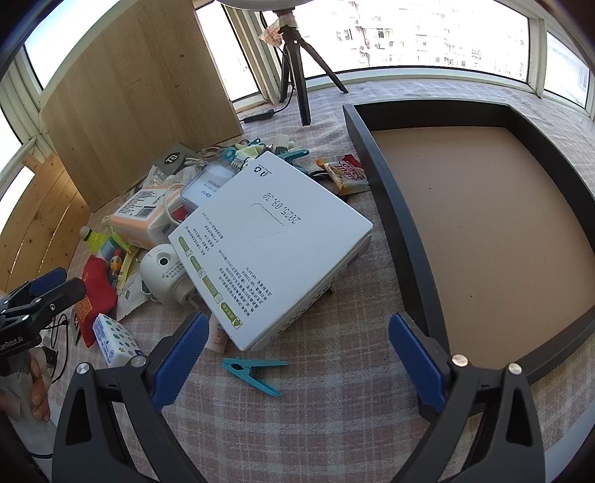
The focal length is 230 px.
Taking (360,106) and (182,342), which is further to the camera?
(360,106)

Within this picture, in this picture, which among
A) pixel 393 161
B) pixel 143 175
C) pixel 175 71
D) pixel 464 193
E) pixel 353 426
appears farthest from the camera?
pixel 143 175

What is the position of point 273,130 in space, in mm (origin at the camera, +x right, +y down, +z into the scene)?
(-45, -210, 371)

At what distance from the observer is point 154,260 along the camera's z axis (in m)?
0.186

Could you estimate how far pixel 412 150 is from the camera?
0.828ft

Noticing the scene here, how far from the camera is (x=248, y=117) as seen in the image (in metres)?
0.415

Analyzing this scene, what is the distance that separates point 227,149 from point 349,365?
0.931 ft

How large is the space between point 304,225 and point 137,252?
27.8 cm

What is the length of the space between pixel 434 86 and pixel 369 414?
60.2cm

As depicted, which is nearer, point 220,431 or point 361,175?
point 220,431

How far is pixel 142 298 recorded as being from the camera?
22.5 centimetres

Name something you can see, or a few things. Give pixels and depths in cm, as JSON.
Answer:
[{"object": "white box", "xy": [272, 238], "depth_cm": 15.8}, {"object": "tray", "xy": [376, 156], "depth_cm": 19.2}, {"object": "snack packet", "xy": [348, 173], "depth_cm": 24.5}]

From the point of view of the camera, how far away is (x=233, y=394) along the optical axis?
0.159 meters

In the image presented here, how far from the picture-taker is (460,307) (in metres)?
0.146

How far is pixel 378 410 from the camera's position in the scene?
128 millimetres

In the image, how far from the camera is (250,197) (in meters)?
0.177

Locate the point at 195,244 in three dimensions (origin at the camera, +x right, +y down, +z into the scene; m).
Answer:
(-0.081, -0.003, 0.169)

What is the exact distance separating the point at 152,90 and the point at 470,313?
1.922 feet
